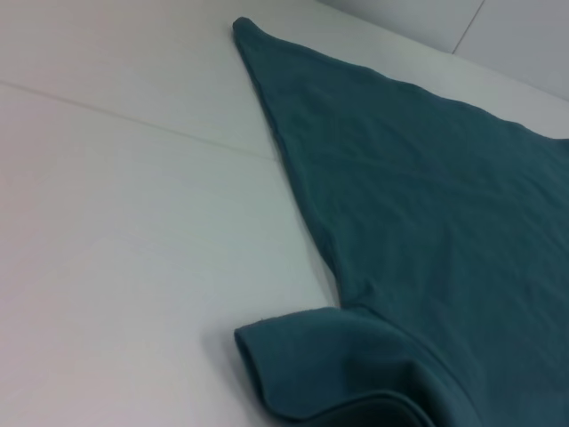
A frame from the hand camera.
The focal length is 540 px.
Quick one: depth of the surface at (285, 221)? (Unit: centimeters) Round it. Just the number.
34
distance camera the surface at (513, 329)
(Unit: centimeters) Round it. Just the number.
33
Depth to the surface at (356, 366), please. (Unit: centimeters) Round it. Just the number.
26
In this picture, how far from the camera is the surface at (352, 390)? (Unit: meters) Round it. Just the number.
0.25
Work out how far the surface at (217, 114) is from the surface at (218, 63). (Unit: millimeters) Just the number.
104
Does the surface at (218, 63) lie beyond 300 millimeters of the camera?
yes
